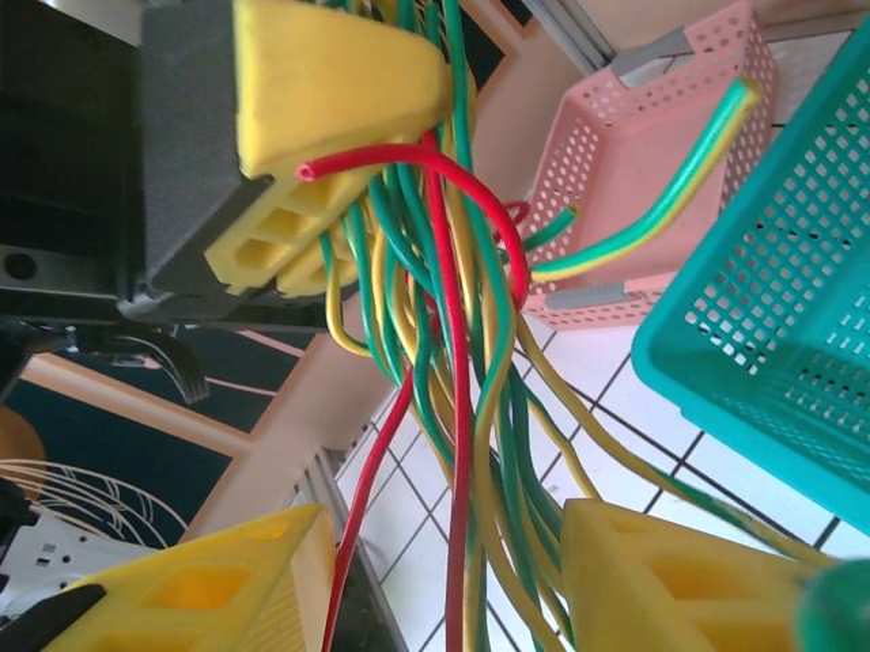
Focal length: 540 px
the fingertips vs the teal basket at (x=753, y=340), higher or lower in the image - Lower.
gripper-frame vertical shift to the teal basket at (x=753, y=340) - 0.097 m down.
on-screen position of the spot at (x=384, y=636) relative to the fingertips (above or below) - Below.
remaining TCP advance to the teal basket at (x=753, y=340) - 0.260 m.
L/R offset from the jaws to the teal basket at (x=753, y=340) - 0.218 m right.
